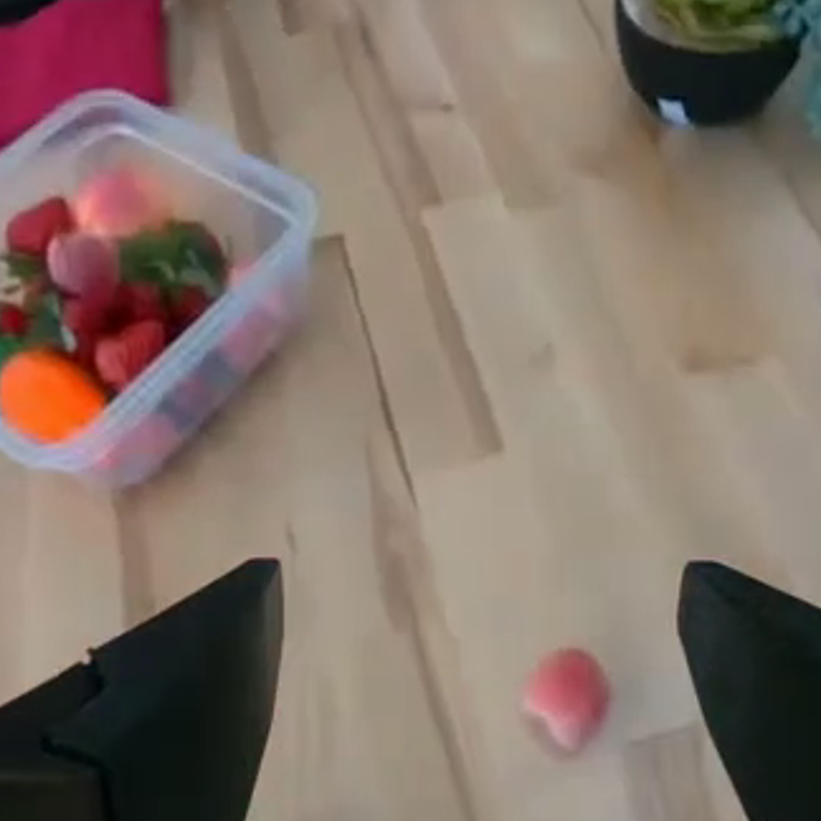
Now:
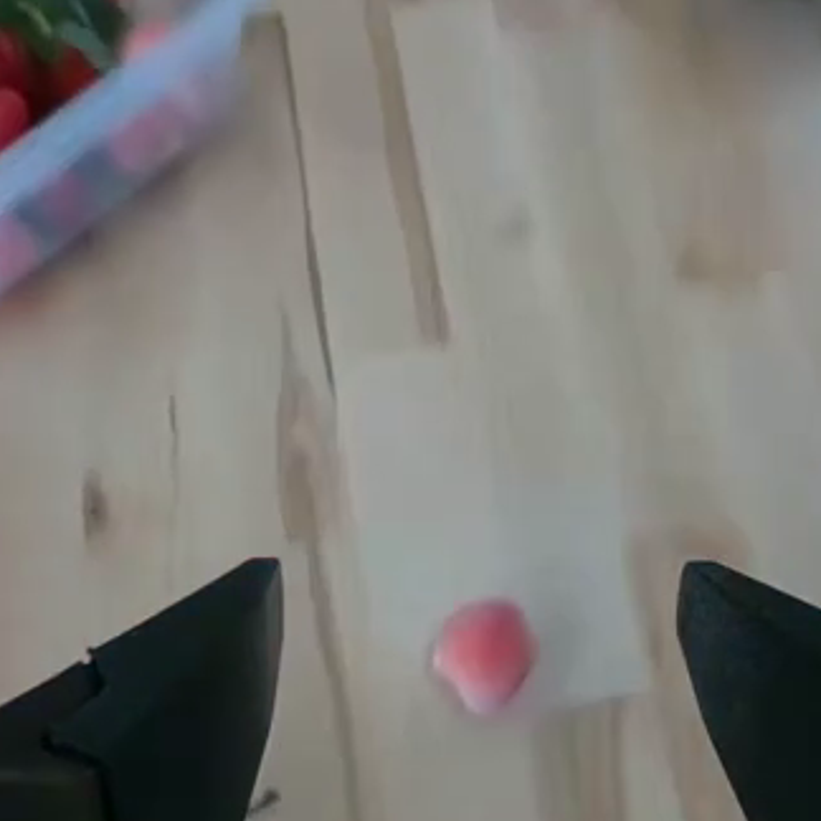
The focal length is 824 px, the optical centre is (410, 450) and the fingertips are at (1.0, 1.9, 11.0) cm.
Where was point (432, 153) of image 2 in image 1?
[468, 311]
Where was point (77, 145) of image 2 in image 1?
[199, 352]
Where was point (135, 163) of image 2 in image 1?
[243, 359]
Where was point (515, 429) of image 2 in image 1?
[567, 510]
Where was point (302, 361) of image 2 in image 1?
[387, 485]
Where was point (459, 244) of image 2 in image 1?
[500, 375]
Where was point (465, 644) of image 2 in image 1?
[548, 689]
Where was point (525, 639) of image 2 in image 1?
[599, 680]
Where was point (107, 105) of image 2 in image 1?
[219, 320]
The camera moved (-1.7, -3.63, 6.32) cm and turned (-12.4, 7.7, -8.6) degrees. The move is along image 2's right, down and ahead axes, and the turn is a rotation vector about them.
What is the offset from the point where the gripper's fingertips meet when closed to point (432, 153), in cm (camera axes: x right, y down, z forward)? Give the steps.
Match in image 1: (468, 311)
Lens distortion: small
Corrected for the turn = (468, 311) rotated by (12.4, -7.7, 8.6) degrees = (393, 121)
Parallax in x = 393 − 432 = -39 px
Pixels from centre = 393 − 410 = -17 px
Depth = (focal length × move right − pixels from centre × move ahead) ÷ parallax = (824 × (-1.7) − (-17) × 6.32) ÷ (-39) = (-1400.8 − (-107.44)) ÷ (-39) = -1293.36 ÷ (-39) = 33.2 cm
Right of the camera = (x − centre x) × depth ÷ focal length = (432 − 410) × 33.2 ÷ 824 = 0.9 cm
Down from the camera = (y − centre y) × depth ÷ focal length = (153 − 450) × 33.2 ÷ 824 = -12.0 cm
Offset = (right, down, depth) − fingertips = (0.9, -12.0, 33.2) − (1.0, 1.9, 11.0) = (-0.1, -13.9, 22.2) cm
Between the fingers? no
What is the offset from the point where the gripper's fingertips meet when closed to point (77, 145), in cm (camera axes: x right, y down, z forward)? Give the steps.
Match in image 1: (199, 352)
Lens distortion: small
Corrected for the turn = (199, 352) rotated by (12.4, -7.7, 8.6) degrees = (93, 111)
Parallax in y = 111 − 145 = -34 px
Pixels from centre = 111 − 450 = -339 px
Depth = (focal length × move down − pixels from centre × move ahead) ÷ parallax = (824 × (-3.63) − (-339) × 6.32) ÷ (-34) = (-2991.12 − (-2142.48)) ÷ (-34) = -848.64 ÷ (-34) = 25.0 cm
Right of the camera = (x − centre x) × depth ÷ focal length = (77 − 410) × 25.0 ÷ 824 = -10.1 cm
Down from the camera = (y − centre y) × depth ÷ focal length = (145 − 450) × 25.0 ÷ 824 = -9.3 cm
Offset = (right, down, depth) − fingertips = (-10.1, -9.3, 25.0) − (1.0, 1.9, 11.0) = (-11.1, -11.2, 14.0) cm
Between the fingers? no
